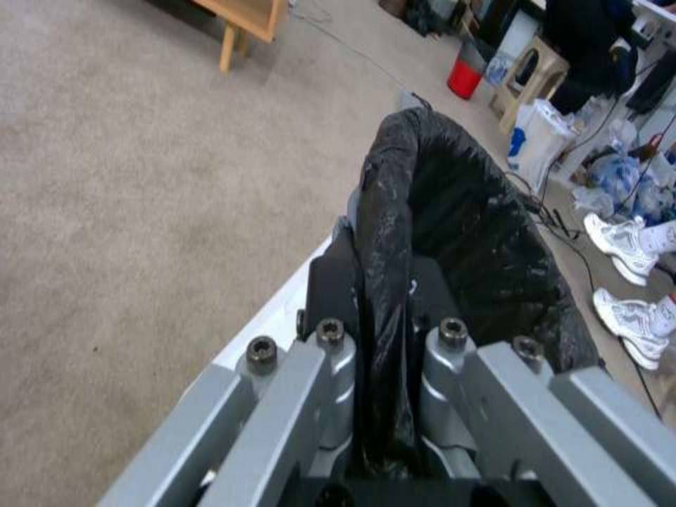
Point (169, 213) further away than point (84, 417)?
Yes
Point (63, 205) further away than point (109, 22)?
No
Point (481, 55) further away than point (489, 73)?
No
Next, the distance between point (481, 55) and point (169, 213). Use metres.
Best guess: 2.078 meters.
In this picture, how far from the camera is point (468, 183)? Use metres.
I'd say 0.197 meters.
